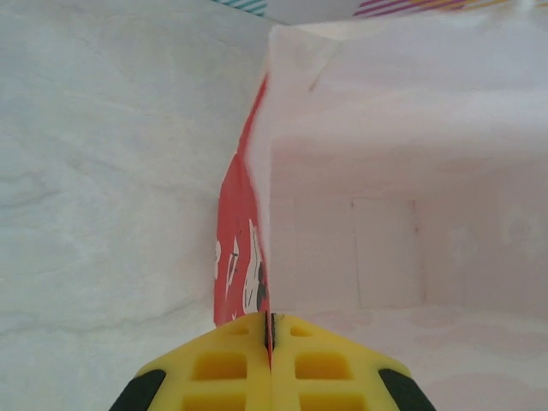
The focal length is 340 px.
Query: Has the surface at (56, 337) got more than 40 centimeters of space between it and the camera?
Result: no
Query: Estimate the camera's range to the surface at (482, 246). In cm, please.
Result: Roughly 27.6 centimeters.
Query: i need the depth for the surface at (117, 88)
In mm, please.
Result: The depth is 324 millimeters.
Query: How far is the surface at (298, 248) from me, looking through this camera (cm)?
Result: Looks like 33.1 centimeters.
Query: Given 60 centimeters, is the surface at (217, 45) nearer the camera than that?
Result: yes
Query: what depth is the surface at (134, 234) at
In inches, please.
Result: Its depth is about 12.1 inches.
